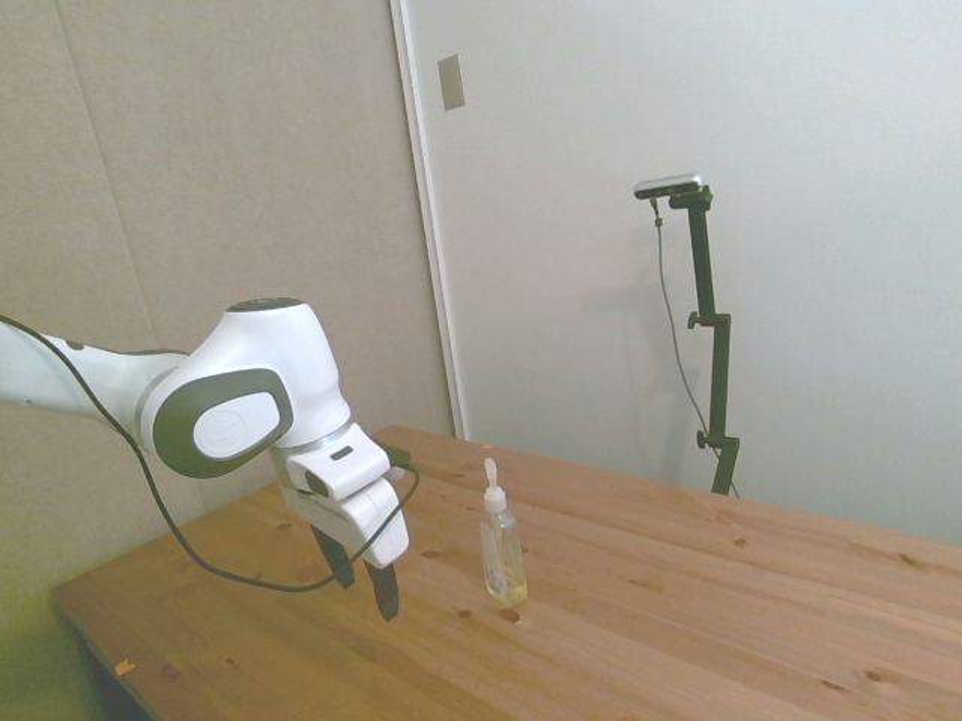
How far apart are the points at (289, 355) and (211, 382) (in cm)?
7.1
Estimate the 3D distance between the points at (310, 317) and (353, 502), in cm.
17.3
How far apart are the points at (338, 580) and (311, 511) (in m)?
0.106
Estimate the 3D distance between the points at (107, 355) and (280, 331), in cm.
16.2
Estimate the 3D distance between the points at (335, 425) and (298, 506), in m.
0.154
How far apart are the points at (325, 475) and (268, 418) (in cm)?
7.4
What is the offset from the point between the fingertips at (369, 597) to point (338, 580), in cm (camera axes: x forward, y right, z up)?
1.8, -3.8, 1.2
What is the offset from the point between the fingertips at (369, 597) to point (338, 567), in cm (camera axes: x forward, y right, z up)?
1.6, -3.7, 2.8
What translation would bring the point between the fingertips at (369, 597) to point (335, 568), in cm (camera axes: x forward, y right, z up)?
1.4, -4.0, 2.7
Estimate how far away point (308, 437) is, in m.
0.552
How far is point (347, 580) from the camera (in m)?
0.691
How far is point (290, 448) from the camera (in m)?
0.553
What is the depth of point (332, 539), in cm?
67.2
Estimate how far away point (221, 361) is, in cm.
49.6
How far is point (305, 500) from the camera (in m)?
0.635
